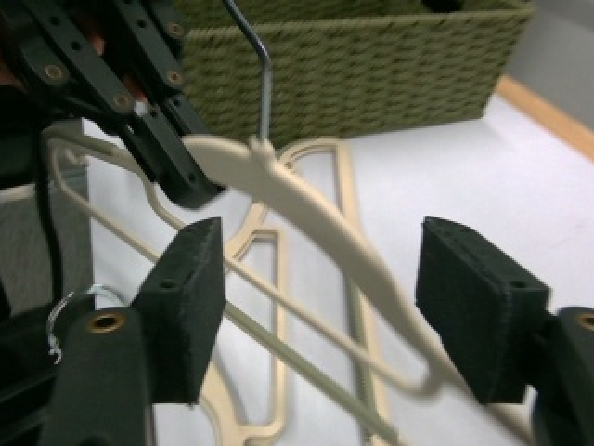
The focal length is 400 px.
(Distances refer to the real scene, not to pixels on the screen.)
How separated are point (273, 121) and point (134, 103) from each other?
0.249 m

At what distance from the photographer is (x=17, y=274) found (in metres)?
1.036

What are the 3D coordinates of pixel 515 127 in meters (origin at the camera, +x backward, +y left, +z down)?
(-0.474, -0.254, -0.111)

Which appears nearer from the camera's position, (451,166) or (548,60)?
(451,166)

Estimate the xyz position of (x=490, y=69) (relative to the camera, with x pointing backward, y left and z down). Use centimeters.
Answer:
(-43.2, -20.6, -16.3)

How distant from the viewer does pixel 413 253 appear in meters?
0.323

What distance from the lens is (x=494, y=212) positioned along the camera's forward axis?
36.6 centimetres

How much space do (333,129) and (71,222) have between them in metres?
1.006

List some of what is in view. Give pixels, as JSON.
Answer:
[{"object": "hangers", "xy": [314, 205]}]

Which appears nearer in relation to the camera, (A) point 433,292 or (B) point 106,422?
(B) point 106,422

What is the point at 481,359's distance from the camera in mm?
78

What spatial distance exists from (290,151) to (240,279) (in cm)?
15.3

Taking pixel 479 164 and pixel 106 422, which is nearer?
pixel 106 422

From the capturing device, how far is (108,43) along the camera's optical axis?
0.160m

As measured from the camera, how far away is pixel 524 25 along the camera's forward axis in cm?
40.6

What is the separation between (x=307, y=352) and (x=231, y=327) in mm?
52

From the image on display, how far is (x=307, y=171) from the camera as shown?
385mm

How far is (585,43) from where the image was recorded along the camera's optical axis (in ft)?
4.362
